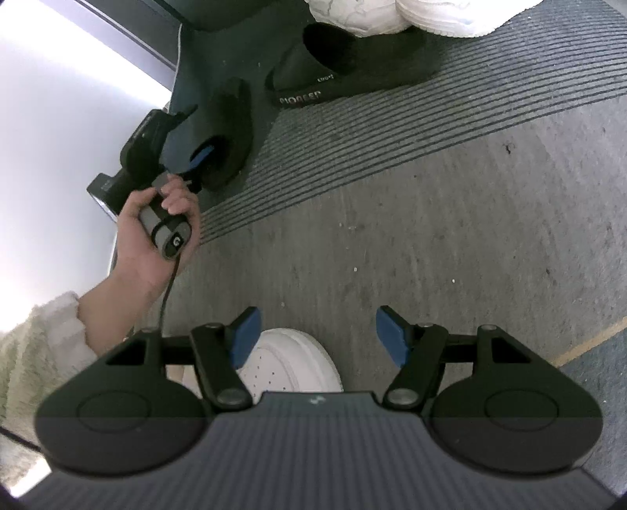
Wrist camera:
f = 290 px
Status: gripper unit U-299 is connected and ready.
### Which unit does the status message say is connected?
U-299

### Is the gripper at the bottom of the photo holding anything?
No, its blue-tipped jaws are open with nothing held between them.

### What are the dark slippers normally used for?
Wearing on the feet

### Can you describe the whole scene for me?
The camera looks down at a grey floor with a dark ribbed mat, where dark slippers and white shoes are lying. On the left, a hand coming out of a fluffy pale sleeve holds a dark device with a cable. A black gripper with blue tips reaches in from the bottom edge.

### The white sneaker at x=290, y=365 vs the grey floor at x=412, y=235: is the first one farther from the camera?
No

